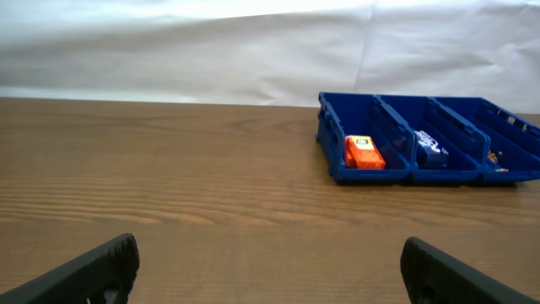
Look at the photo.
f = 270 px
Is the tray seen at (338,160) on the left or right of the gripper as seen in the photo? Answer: Right, judging by the image.
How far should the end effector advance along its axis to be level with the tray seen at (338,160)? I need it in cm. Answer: Around 25.8 cm forward.
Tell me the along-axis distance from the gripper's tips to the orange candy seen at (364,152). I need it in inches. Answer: It's 10.9 in.
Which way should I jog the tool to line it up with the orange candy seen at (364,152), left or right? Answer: Easy: right.
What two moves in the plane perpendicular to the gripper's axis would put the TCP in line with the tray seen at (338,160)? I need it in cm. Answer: The gripper should go 8.3 cm right and 9.9 cm down.
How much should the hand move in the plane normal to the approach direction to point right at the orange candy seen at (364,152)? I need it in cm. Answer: Move 12.1 cm right and 9.5 cm down.
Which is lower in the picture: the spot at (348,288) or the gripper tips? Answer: In the picture, the spot at (348,288) appears lower than the gripper tips.
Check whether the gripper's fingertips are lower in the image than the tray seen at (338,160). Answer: Yes.
